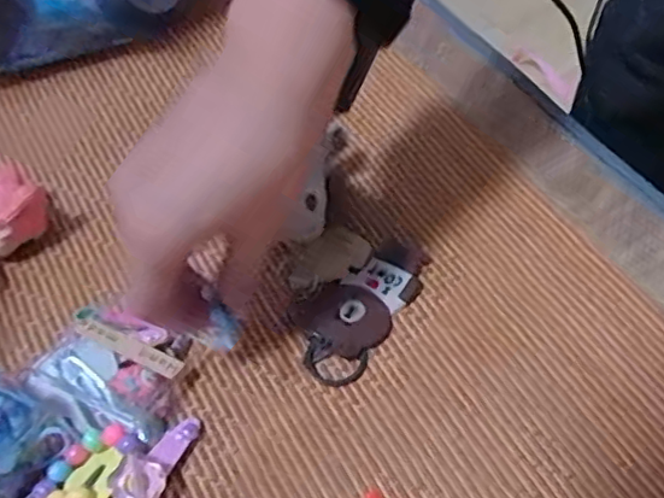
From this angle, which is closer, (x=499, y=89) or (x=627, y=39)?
(x=499, y=89)

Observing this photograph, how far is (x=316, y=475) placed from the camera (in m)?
0.306

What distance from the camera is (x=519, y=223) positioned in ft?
1.203

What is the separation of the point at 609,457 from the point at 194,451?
0.192 m

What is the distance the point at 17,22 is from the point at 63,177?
0.358ft

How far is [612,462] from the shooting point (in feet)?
0.912

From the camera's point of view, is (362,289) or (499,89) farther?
(499,89)

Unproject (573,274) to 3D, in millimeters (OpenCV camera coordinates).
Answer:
(129, 13, 342)

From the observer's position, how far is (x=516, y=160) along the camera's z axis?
0.395m

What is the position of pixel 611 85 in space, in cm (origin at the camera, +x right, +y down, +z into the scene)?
(25.3, -15.0, 58.4)

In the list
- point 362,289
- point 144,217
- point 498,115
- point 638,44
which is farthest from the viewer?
point 638,44

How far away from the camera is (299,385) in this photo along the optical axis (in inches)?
13.21

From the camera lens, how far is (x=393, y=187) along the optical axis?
0.402m

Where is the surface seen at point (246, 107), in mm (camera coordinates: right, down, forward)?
(-30, -53, 272)

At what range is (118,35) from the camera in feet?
1.687

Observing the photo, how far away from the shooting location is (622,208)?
35.7 cm

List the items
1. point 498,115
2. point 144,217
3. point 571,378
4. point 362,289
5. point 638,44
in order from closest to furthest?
point 144,217 < point 571,378 < point 362,289 < point 498,115 < point 638,44

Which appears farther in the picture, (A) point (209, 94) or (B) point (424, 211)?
(B) point (424, 211)

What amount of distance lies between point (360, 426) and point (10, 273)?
220 mm

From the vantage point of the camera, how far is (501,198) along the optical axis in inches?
14.95

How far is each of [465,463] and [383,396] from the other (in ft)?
0.173

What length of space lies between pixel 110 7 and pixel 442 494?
38.7 centimetres

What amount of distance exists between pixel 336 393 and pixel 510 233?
130mm
